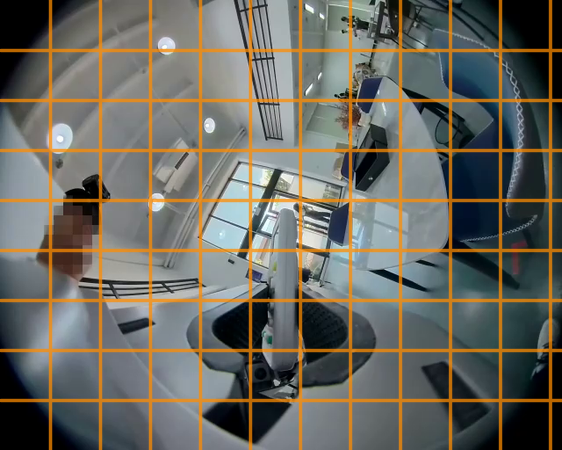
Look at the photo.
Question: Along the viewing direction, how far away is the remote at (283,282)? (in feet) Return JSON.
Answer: {"result_ft": 0.3}

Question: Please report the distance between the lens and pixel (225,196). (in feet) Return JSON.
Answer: {"result_ft": 15.1}

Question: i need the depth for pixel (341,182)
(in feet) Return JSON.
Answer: {"result_ft": 13.7}

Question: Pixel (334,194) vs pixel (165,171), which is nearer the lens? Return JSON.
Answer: {"result": "pixel (165,171)"}

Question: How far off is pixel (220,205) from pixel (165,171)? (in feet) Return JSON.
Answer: {"result_ft": 6.9}

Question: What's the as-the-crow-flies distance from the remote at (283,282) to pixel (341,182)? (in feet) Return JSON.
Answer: {"result_ft": 15.6}

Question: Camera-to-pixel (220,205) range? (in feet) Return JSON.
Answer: {"result_ft": 14.9}

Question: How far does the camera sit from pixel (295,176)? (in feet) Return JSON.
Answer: {"result_ft": 15.3}

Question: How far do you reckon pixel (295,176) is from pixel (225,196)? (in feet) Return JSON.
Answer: {"result_ft": 8.7}

